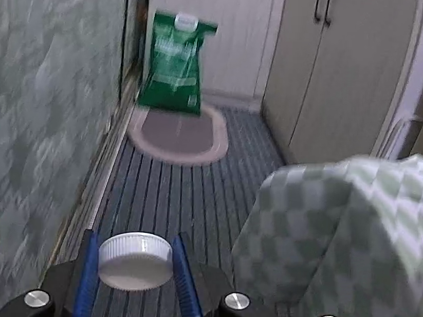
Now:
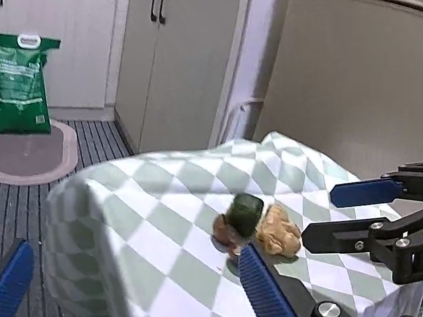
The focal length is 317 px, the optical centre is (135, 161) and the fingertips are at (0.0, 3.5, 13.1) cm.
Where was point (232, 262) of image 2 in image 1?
out of view
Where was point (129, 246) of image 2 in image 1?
[400, 238]
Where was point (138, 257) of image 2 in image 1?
[406, 247]
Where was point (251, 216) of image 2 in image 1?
out of view
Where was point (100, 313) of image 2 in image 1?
[294, 299]
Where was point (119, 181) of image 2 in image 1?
[370, 181]
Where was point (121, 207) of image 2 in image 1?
[381, 204]
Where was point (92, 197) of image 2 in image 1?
[358, 192]
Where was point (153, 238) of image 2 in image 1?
[405, 232]
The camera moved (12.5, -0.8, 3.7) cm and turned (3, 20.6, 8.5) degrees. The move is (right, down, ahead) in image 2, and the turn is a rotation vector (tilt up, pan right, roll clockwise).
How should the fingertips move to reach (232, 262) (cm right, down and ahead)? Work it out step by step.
Same point in image 1: out of view, so can't triangulate
Depth ≈ 18.3 cm
Right of the camera ≈ 6.1 cm
Down from the camera ≈ 6.3 cm
Offset = (right, down, depth) - fingertips = (6.1, 6.3, 18.3) - (0.0, 3.5, 13.1) = (6.1, 2.8, 5.2) cm
Would the fingertips close on that exact spot? no
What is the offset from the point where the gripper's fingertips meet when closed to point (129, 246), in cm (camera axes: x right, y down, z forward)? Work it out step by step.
Same point in image 1: (400, 238)
Lens distortion: too large to triangulate
Depth ≈ 17.2 cm
Right of the camera ≈ -0.3 cm
Down from the camera ≈ 4.8 cm
Offset = (right, down, depth) - fingertips = (-0.3, 4.8, 17.2) - (0.0, 3.5, 13.1) = (-0.3, 1.3, 4.1) cm
Would the fingertips close on that exact spot? no
